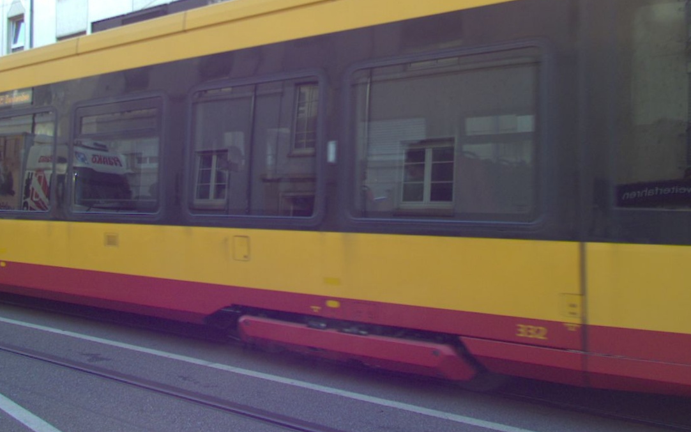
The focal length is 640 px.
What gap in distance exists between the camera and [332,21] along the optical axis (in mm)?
5233

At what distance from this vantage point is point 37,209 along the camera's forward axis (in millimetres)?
6982

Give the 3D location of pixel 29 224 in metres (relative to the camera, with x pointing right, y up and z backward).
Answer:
(-3.72, -0.11, -7.05)

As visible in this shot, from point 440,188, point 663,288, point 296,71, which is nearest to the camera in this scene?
point 663,288

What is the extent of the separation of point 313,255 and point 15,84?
15.6 feet

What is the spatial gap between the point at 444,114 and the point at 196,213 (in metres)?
2.46

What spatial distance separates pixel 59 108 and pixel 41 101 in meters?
0.27

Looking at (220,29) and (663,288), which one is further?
(220,29)

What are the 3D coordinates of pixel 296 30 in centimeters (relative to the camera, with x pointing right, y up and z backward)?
(-41, 153, -534)

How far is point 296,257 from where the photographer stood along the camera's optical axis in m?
5.31

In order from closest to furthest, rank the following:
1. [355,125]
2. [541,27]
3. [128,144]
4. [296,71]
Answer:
[541,27] < [296,71] < [128,144] < [355,125]

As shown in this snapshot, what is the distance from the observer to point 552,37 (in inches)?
176

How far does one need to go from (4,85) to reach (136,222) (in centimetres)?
287

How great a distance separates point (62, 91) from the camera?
6.86 metres

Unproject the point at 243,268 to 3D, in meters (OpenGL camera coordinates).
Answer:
(-0.90, -0.44, -5.55)

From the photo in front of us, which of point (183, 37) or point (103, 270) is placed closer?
point (183, 37)

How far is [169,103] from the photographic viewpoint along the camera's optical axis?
6.01 metres

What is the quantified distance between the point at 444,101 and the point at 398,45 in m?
0.54

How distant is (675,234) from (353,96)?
4.11m

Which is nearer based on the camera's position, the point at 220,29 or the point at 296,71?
the point at 296,71

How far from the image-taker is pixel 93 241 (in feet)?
21.3

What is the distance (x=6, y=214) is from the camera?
7273 millimetres

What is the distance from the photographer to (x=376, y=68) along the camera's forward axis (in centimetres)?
499
